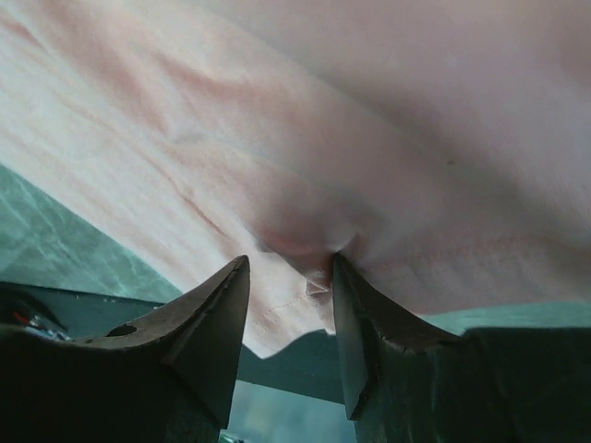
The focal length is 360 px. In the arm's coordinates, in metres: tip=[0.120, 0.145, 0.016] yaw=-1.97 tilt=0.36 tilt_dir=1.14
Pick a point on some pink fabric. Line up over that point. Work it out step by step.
Pink fabric: at (409, 136)
Going straight down, the gripper lands at: (295, 253)
Error right in the image ≈ 0.033 m
Error up in the image ≈ 0.064 m
Image right, in the arm's axes = (cos(yaw), sin(yaw)) = (cos(-1.97), sin(-1.97)) = (-0.389, -0.921)
Image up, in the arm's axes = (-sin(yaw), cos(yaw)) = (0.921, -0.389)
Move = error right × image right + error up × image up = 0.033 × (-0.389, -0.921) + 0.064 × (0.921, -0.389) = (0.046, -0.055) m
Target = tip + move = (0.120, 0.145) + (0.046, -0.055) = (0.166, 0.090) m
Distance to move = √(0.046² + (-0.055)²) = 0.072 m
Lined up to begin with (within 0.02 m)? 0.072 ≥ 0.02, so no
